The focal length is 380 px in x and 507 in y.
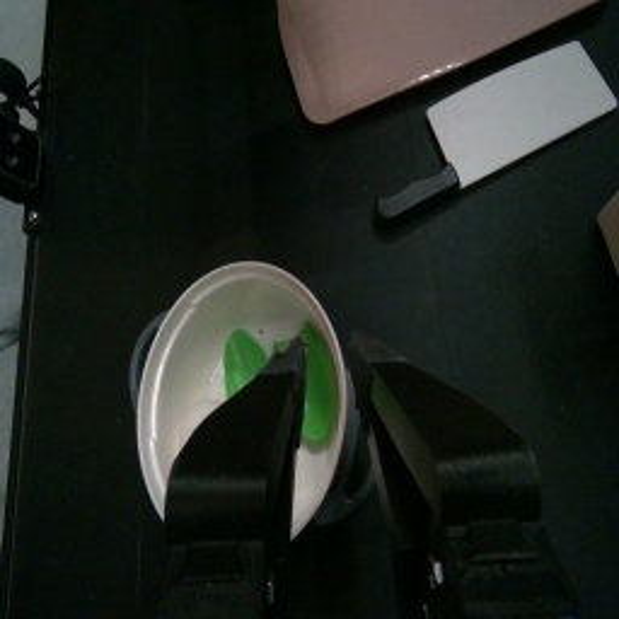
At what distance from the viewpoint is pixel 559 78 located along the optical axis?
263 millimetres

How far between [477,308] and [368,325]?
68 millimetres

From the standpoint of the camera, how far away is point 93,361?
0.927 ft

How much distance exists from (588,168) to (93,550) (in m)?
0.38

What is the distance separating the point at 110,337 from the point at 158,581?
0.14 meters

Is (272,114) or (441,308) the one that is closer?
(441,308)

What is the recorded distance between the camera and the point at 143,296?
288 mm

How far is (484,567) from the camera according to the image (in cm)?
6.7

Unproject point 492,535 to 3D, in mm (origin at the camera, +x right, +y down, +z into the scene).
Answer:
(34, 32, 70)

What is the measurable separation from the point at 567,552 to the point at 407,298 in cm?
13.3

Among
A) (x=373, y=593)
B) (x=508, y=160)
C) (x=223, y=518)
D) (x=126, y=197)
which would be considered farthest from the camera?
(x=126, y=197)

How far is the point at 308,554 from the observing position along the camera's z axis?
0.22 meters

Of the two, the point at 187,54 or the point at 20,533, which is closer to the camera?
the point at 20,533

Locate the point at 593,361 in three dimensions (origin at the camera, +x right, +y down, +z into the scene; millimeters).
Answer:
(162, 23, 216)

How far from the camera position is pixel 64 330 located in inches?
11.60

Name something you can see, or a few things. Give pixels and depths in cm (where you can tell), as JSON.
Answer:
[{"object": "white-rimmed bowl", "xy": [180, 400]}, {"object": "cleaver", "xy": [496, 126], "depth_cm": 26.3}, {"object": "pink board", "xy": [409, 49], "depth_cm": 29.4}]

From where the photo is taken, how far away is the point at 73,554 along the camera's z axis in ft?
0.82

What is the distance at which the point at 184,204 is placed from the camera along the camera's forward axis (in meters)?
0.30
